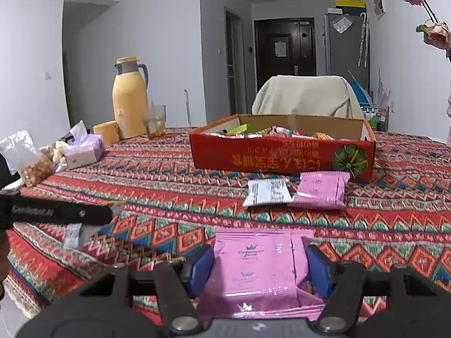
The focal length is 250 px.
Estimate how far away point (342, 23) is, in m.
2.423
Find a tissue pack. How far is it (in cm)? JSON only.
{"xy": [83, 151], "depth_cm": 53.7}
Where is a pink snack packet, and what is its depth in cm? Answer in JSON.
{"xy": [259, 270], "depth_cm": 12.4}
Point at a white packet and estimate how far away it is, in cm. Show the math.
Pixel: (267, 193)
Edges: (247, 193), (288, 189)
Apparent size = sqrt((288 - 247)^2 + (193 - 189)^2) = 41 px
Actual size: about 5.5 cm
Distance = focal length * actual size / apparent size = 250 * 5.5 / 41 = 33.5 cm
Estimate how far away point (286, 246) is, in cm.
13.7
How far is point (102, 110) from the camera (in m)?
3.180
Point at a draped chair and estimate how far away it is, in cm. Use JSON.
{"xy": [307, 95], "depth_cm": 123.3}
